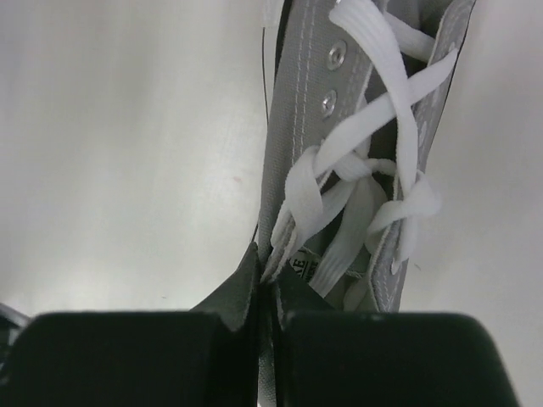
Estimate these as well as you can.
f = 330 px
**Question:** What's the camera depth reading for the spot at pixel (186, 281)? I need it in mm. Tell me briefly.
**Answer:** Estimated at 262 mm.

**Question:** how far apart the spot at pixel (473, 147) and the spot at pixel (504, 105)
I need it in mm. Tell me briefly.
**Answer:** Estimated: 27 mm.

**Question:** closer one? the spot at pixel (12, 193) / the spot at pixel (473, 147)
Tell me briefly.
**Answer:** The spot at pixel (473, 147) is in front.

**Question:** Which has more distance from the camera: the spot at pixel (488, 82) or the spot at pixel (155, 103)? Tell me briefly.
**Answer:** Probably the spot at pixel (155, 103).

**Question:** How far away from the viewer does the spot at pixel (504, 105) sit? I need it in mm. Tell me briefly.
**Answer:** Around 185 mm.

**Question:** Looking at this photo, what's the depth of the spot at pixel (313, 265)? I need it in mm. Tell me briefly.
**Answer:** It's roughly 143 mm from the lens.

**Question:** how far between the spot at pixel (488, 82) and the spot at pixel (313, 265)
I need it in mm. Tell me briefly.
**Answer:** Straight line: 146 mm.

